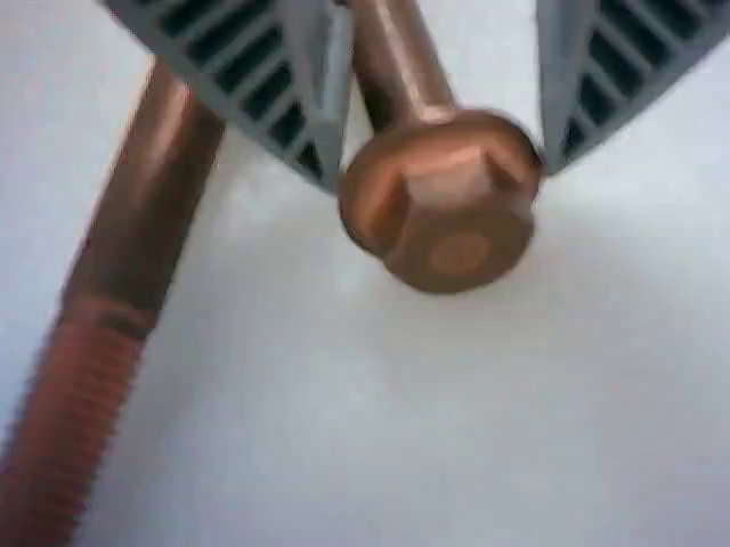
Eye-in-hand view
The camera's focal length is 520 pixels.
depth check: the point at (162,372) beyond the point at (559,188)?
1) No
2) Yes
2
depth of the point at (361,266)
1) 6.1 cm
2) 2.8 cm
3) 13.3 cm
3
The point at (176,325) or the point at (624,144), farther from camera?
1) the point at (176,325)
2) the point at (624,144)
1
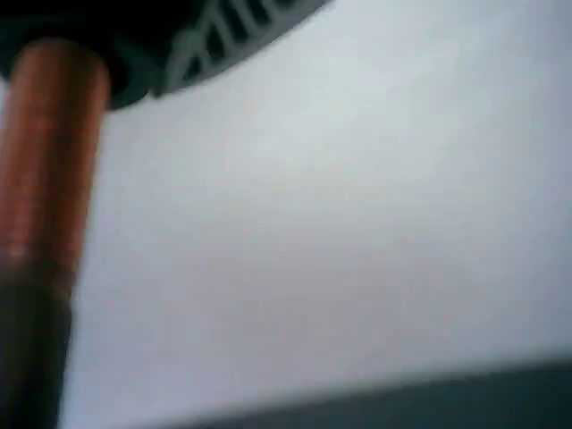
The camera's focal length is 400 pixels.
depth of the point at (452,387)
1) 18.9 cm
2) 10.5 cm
1
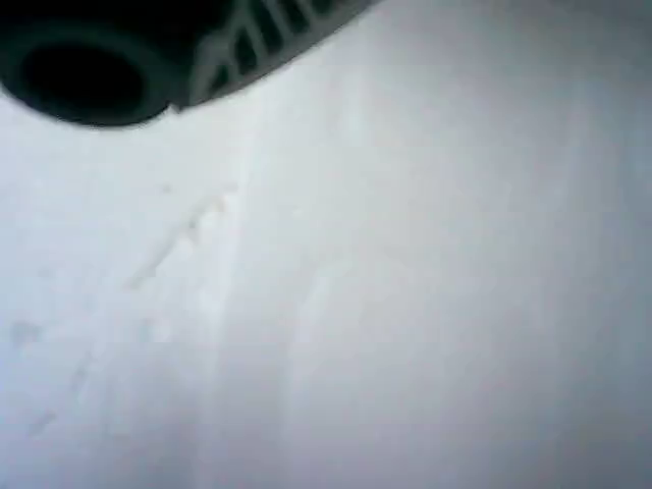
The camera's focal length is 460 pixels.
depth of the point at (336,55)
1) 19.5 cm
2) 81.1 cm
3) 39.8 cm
1
